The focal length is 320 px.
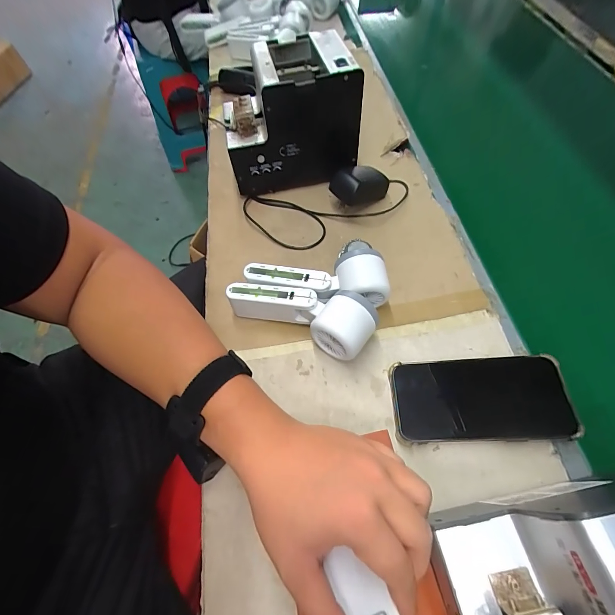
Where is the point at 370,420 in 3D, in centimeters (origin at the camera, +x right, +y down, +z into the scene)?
(6.4, 11.4, 32.8)

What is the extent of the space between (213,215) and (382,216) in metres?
0.25

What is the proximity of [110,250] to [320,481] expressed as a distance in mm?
254

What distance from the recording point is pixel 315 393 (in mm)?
342

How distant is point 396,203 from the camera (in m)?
0.48

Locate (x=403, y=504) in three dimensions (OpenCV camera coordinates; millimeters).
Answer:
(64, 132, 217)

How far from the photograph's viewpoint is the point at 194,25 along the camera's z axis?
866 mm

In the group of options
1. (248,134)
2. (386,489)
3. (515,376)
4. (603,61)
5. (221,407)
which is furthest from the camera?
(603,61)

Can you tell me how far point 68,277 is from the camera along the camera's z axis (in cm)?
26.2

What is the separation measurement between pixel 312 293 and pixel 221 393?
0.497 ft

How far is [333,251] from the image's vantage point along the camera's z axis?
423 millimetres

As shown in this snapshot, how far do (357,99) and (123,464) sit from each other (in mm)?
529

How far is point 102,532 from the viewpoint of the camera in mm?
333

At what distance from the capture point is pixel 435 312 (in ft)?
1.26

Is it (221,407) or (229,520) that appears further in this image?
(229,520)

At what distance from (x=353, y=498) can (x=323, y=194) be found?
1.373ft

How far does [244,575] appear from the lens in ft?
0.87

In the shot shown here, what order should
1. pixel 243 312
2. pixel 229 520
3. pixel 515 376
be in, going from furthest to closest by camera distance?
pixel 243 312, pixel 515 376, pixel 229 520

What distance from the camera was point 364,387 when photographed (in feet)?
1.13

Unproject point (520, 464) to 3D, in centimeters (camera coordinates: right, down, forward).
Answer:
(19.3, 14.2, 29.3)

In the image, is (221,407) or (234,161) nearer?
(221,407)

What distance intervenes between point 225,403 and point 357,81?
40.4cm

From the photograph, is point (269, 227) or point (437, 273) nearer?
point (437, 273)
